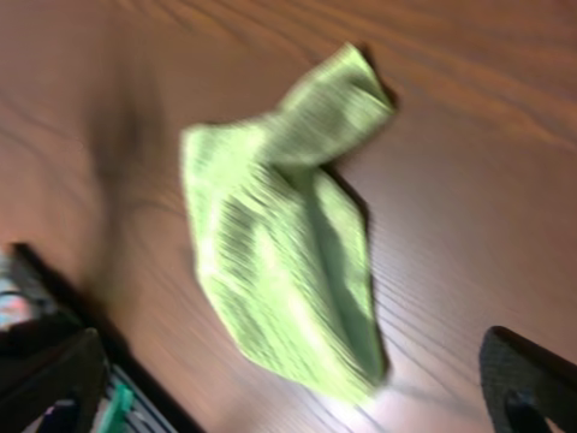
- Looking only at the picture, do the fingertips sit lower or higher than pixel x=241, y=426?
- higher
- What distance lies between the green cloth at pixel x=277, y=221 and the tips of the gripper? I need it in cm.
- 21.1 cm
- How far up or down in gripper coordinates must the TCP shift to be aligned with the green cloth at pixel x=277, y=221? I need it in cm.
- down: 6.0 cm
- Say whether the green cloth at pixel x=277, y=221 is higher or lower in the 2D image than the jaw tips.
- higher
